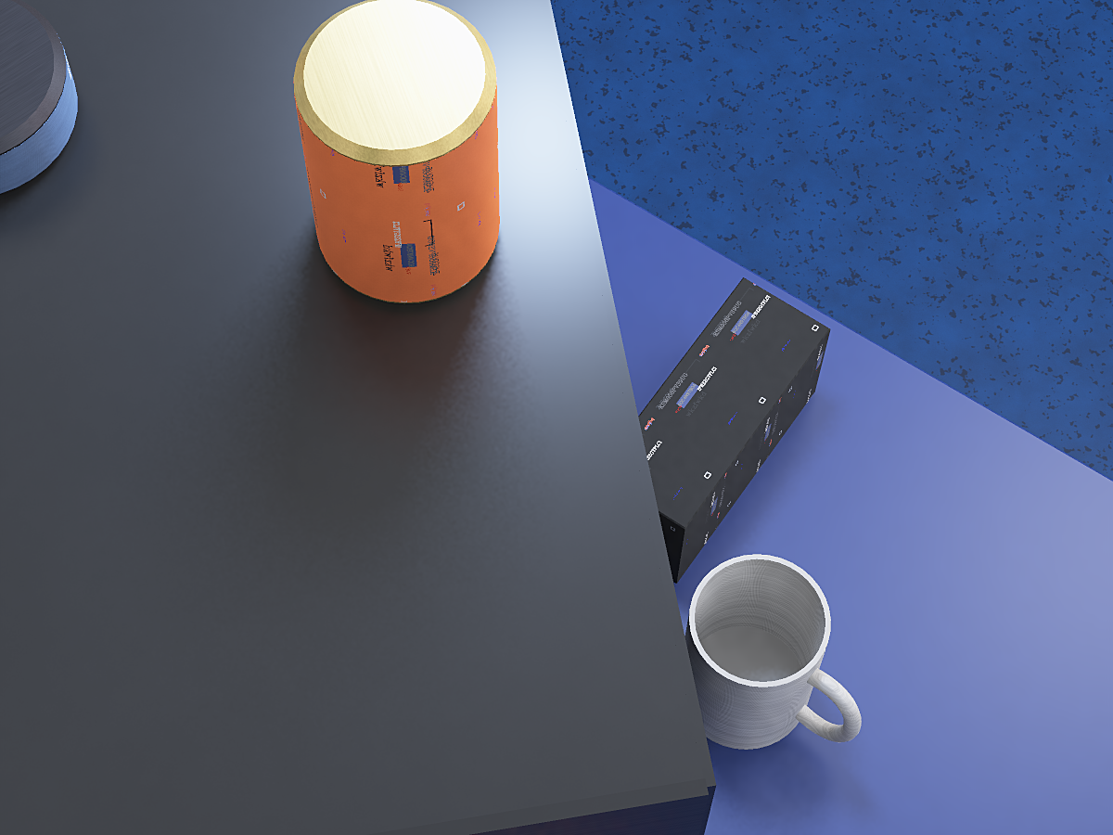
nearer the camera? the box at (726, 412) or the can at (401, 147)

That's the can.

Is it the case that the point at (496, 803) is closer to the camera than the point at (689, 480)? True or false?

true

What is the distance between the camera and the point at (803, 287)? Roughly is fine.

Maybe 8 ft.

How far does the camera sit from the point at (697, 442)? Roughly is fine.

Approximately 4 ft.

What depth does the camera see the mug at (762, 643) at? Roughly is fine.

The camera is 5 ft from the mug at (762, 643).

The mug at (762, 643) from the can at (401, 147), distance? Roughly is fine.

Estimated: 2 ft.

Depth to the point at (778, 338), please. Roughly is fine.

Close to 5 ft.

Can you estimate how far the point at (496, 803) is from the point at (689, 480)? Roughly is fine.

2 ft

